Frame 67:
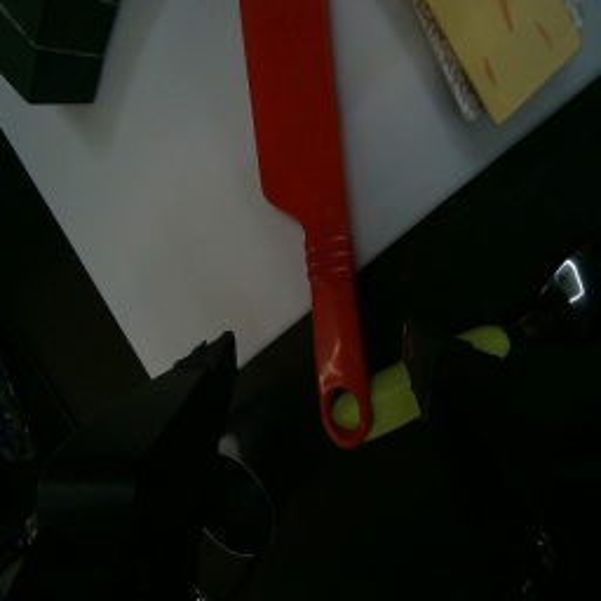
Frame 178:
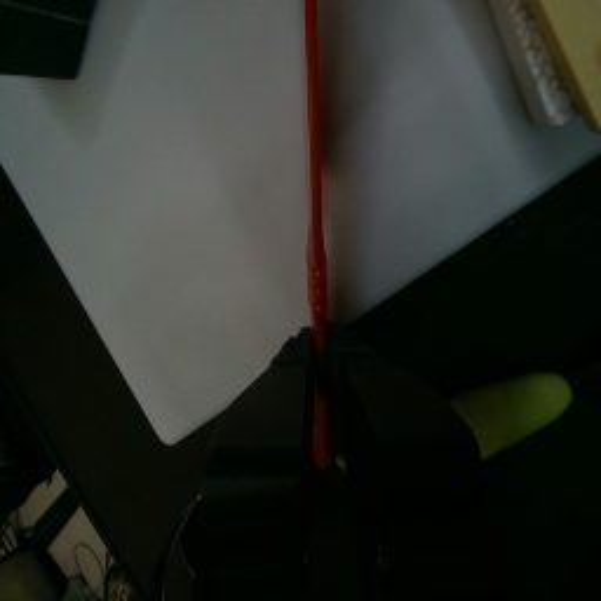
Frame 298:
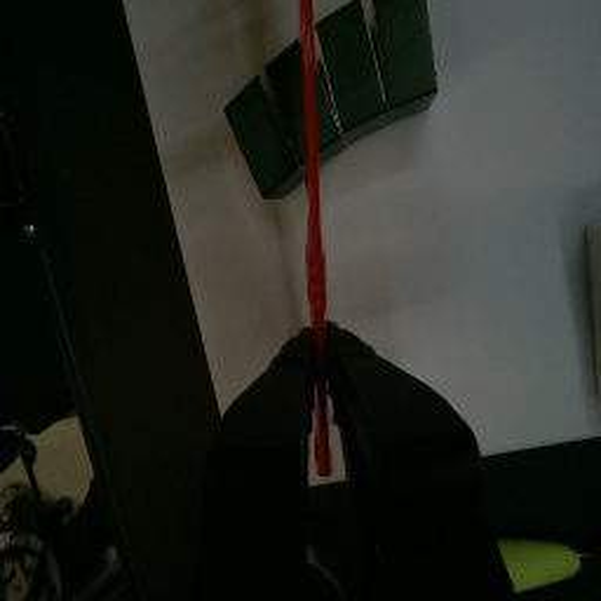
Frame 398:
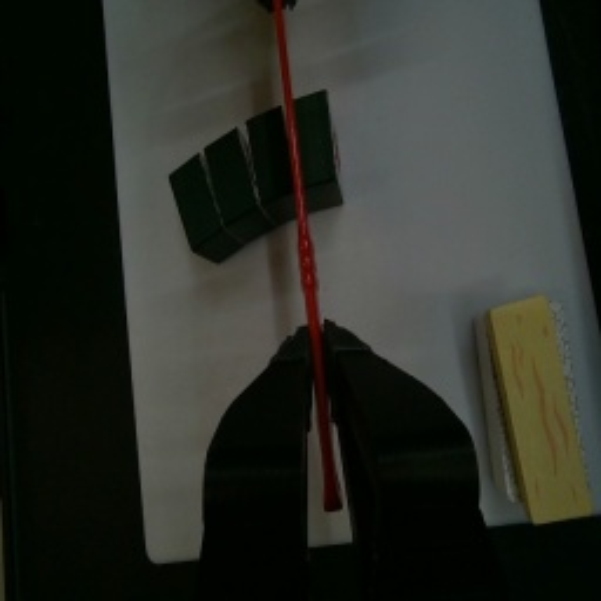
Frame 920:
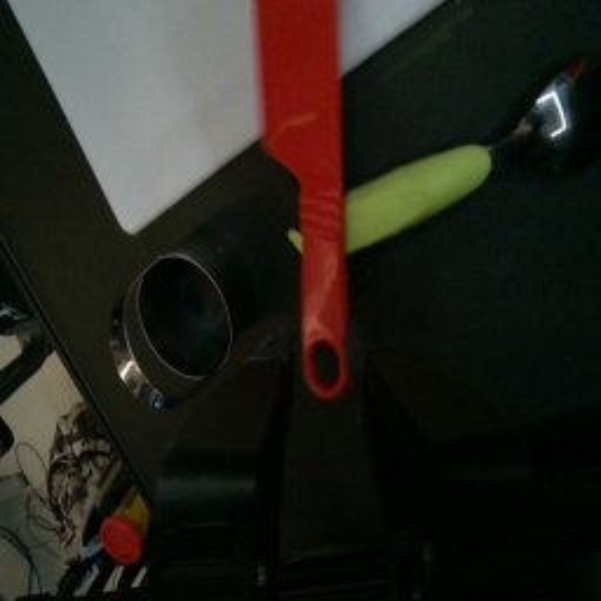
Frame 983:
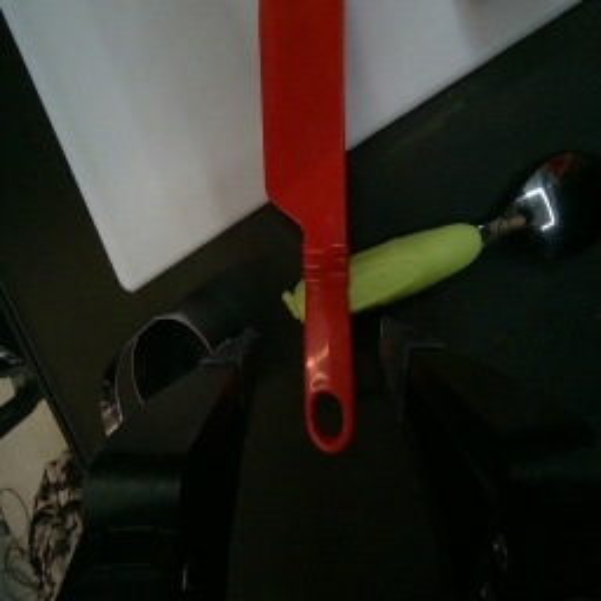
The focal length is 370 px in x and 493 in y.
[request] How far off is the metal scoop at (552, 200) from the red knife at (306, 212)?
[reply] 0.093 meters
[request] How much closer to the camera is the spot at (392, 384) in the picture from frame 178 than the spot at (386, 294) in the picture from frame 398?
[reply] 0.114 meters
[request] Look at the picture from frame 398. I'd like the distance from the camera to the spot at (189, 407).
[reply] 0.225 meters
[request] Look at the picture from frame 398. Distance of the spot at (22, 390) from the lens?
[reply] 0.253 meters
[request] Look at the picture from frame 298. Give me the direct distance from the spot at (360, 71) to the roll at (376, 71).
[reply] 0.007 meters
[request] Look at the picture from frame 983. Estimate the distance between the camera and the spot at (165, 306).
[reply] 0.208 meters
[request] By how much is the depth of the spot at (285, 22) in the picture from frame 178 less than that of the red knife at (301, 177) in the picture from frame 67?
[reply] 0.032 meters
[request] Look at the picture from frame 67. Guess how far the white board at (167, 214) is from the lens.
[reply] 0.191 meters
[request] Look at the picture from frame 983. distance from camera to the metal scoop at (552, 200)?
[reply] 0.137 meters
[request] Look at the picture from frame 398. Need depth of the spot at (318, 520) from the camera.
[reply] 0.203 meters
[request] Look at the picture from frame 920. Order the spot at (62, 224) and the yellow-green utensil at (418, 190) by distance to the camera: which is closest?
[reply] the yellow-green utensil at (418, 190)
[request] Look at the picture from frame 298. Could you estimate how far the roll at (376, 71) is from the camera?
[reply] 0.154 meters
